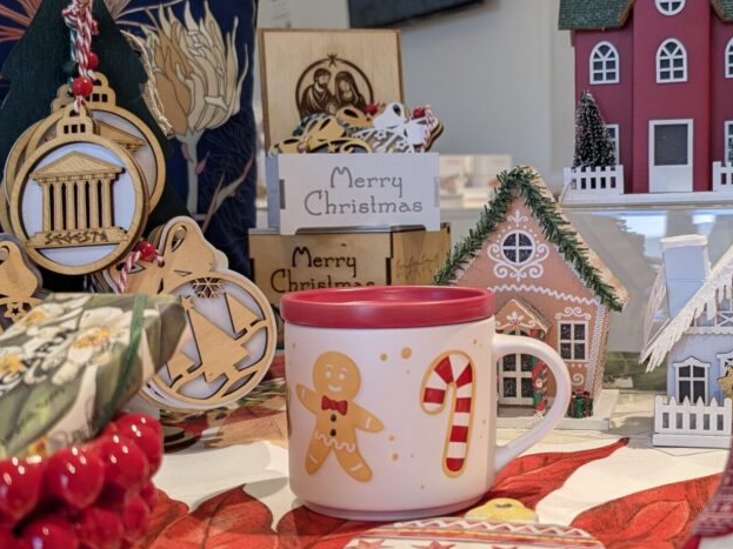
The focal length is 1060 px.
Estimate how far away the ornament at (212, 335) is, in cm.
61.2
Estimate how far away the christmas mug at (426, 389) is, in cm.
46.3
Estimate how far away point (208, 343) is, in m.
0.602
